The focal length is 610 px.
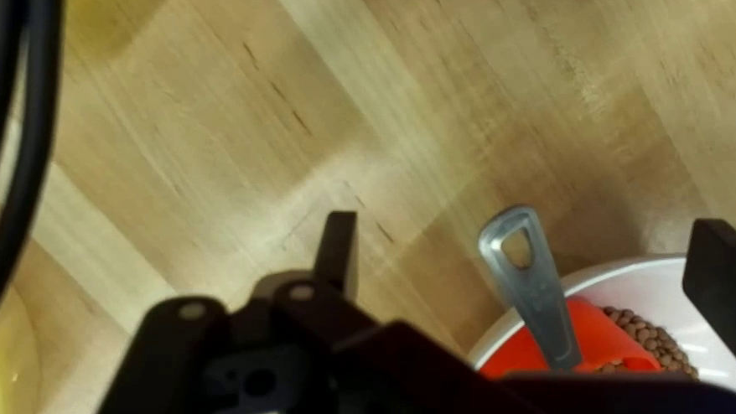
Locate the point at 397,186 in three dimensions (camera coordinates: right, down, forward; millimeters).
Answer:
(13, -9, 258)

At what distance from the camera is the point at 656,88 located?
257 millimetres

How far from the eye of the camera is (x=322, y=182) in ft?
0.83

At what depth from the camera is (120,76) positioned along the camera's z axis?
0.23m

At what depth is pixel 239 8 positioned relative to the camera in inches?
9.07

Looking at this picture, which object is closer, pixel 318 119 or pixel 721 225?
pixel 721 225

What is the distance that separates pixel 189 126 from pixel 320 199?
0.192 ft

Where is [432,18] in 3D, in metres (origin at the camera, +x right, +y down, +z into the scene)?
(0.025, -0.074, 0.238)

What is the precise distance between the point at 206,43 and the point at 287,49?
30mm

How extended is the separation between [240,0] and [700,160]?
0.21 metres

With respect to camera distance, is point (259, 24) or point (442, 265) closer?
point (259, 24)

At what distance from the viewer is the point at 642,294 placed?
0.841 feet

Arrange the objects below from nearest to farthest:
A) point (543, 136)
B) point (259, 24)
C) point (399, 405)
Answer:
point (399, 405) → point (259, 24) → point (543, 136)

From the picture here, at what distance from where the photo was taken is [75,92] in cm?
23.4

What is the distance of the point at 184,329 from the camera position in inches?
4.13

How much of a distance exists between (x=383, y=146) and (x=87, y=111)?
0.11 metres

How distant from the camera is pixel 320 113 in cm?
24.5
